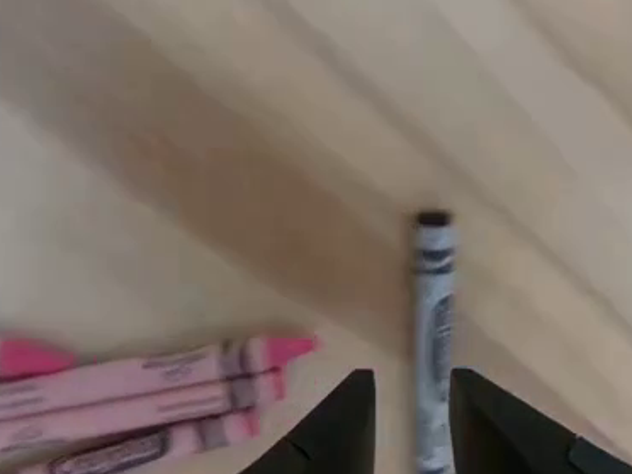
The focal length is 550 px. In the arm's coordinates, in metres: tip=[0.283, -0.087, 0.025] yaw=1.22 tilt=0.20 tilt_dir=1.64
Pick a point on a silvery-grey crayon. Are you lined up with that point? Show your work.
Silvery-grey crayon: at (434, 265)
Going straight down, the gripper lands at: (382, 332)
Error right in the image ≈ 0.011 m
Error up in the image ≈ 0.018 m
Image right, in the arm's axes = (cos(yaw), sin(yaw)) = (cos(1.22), sin(1.22)) = (0.344, 0.939)
Image up, in the arm's axes = (-sin(yaw), cos(yaw)) = (-0.939, 0.344)
Move = error right × image right + error up × image up = 0.011 × (0.344, 0.939) + 0.018 × (-0.939, 0.344) = (-0.013, 0.017) m
Target = tip + move = (0.283, -0.087) + (-0.013, 0.017) = (0.270, -0.070) m
Distance to move = √((-0.013)² + 0.017²) = 0.021 m
Lined up (within 0.02 m)? 0.021 ≥ 0.02, so no
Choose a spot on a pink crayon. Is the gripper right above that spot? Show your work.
Pink crayon: at (109, 381)
Going straight down, the gripper lands at: (382, 332)
Error right in the image ≈ -0.063 m
Error up in the image ≈ -0.005 m
Image right, in the arm's axes = (cos(yaw), sin(yaw)) = (cos(1.22), sin(1.22)) = (0.344, 0.939)
Image up, in the arm's axes = (-sin(yaw), cos(yaw)) = (-0.939, 0.344)
Move = error right × image right + error up × image up = -0.063 × (0.344, 0.939) + (-0.005) × (-0.939, 0.344) = (-0.017, -0.061) m
Target = tip + move = (0.283, -0.087) + (-0.017, -0.061) = (0.266, -0.148) m
Distance to move = √((-0.017)² + (-0.061)²) = 0.063 m
Lined up (within 0.02 m)? 0.063 ≥ 0.02, so no
